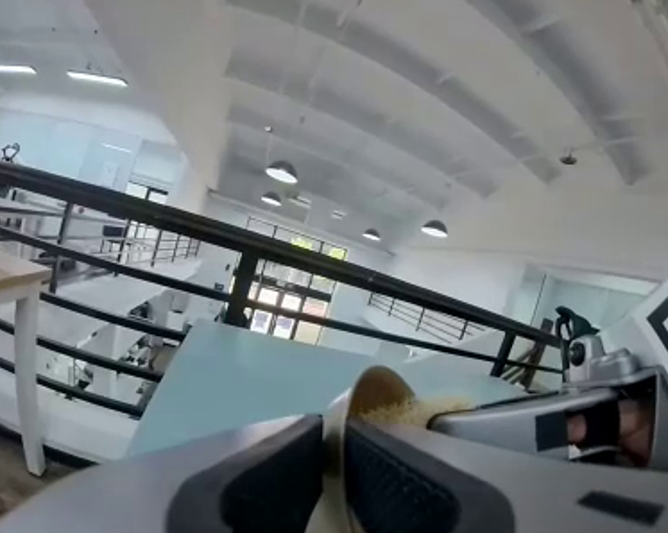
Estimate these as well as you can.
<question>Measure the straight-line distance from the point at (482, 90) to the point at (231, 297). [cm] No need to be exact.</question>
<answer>422cm.</answer>
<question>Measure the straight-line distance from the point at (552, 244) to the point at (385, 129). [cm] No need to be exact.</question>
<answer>382cm.</answer>
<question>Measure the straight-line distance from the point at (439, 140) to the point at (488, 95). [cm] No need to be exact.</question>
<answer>133cm.</answer>
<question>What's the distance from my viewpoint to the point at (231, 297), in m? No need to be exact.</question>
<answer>0.86m.</answer>
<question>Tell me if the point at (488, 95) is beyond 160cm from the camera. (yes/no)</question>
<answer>Yes.</answer>
